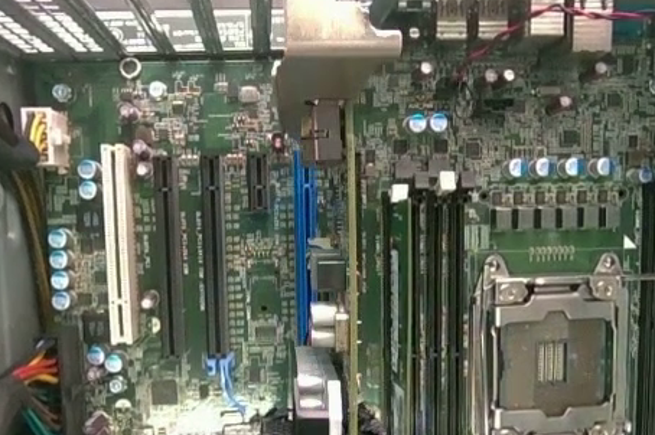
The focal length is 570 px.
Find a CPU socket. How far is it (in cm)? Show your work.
Pixel: (548, 334)
Edges: (470, 362), (626, 358)
Apparent size = √((626 − 470)² + (362 − 358)²) = 156 px
Real size ≈ 7.7 cm
Distance from the camera = focal length × real size ÷ apparent size = 570 × 7.7 ÷ 156 = 28.1 cm
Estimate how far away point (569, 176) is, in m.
0.255
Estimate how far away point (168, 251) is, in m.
0.255
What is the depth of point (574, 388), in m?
0.269
